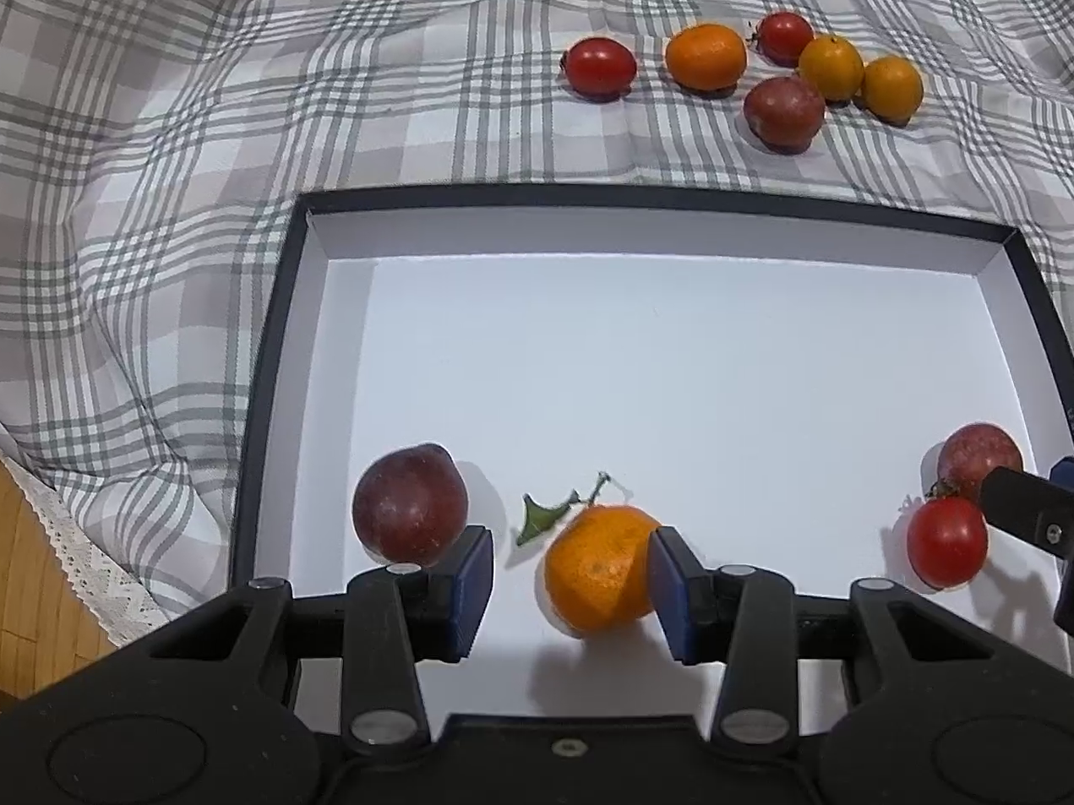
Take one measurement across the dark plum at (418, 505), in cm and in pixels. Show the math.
Physical size ~ 3.7 cm
Edges: (351, 505), (468, 505)
Apparent size = 468 - 351 = 117 px
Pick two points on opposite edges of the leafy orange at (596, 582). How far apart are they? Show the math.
Physical size ~ 4.0 cm
Edges: (592, 635), (604, 505)
Apparent size = sqrt((604 - 592)**2 + (635 - 505)**2) = 131 px
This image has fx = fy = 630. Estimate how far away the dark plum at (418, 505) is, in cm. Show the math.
Distance from the camera = focal length * physical size / apparent size = 630 * 3.7 / 117 = 19.9 cm
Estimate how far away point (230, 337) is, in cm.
24.1
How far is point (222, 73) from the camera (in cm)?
31.5
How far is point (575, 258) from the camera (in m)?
0.27
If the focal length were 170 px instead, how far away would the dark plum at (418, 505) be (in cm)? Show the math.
Distance from the camera = focal length * physical size / apparent size = 170 * 3.7 / 117 = 5.4 cm
